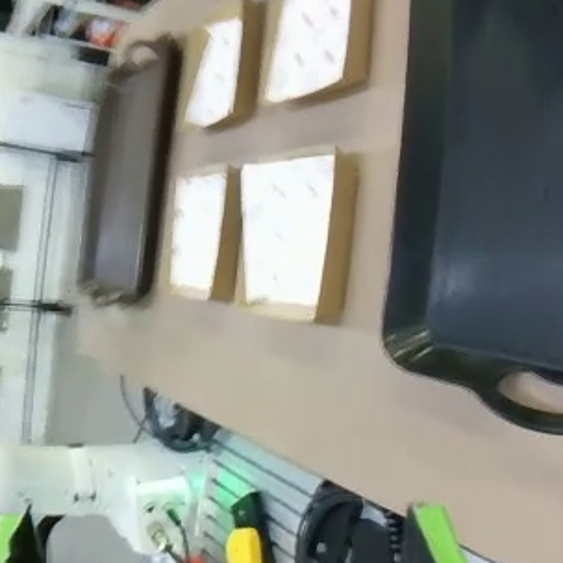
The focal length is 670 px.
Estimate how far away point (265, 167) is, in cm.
61.3
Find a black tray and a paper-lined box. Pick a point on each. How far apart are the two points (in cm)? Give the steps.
Black tray: pixel (136, 115), depth ≈ 99.5 cm
Paper-lined box: pixel (206, 219), depth ≈ 74.2 cm
Offset in the image plane ≈ 23.6 cm
Depth offset = 99.5 - 74.2 = 25.3 cm
Straight-line distance = √(offset in the image plane² + depth offset²) = √(23.6² + 25.3²) = 34.6 cm
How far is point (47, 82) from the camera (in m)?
4.011
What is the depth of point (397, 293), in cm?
45.8
